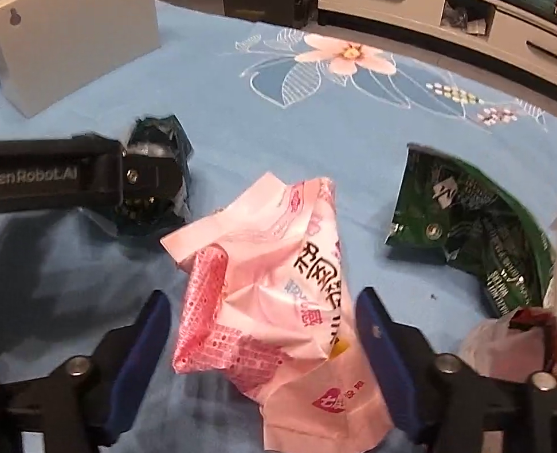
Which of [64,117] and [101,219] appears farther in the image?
[64,117]

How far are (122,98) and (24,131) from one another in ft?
0.33

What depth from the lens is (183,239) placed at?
5.25 inches

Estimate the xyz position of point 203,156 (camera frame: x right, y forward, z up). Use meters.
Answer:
(-0.050, 0.231, 0.047)

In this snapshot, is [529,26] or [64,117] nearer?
[64,117]

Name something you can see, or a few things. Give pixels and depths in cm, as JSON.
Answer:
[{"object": "pink wrapper", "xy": [287, 309], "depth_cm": 10.1}, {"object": "flat green packet", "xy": [459, 223], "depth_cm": 15.4}, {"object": "white TV cabinet", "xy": [499, 34], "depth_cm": 118.3}]

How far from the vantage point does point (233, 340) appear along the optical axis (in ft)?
0.29

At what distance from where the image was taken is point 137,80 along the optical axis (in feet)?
1.00

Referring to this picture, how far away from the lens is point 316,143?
0.794 feet

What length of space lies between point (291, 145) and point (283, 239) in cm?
12.2

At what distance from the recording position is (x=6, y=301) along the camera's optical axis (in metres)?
0.15

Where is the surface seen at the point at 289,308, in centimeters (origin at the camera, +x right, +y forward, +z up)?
(0.3, 10.2, -2.4)

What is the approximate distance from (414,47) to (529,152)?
148.3 centimetres

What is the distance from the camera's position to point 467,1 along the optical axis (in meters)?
1.19

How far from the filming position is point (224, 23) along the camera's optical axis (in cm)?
39.6

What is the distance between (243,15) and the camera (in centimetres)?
146.4

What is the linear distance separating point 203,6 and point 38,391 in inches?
90.94
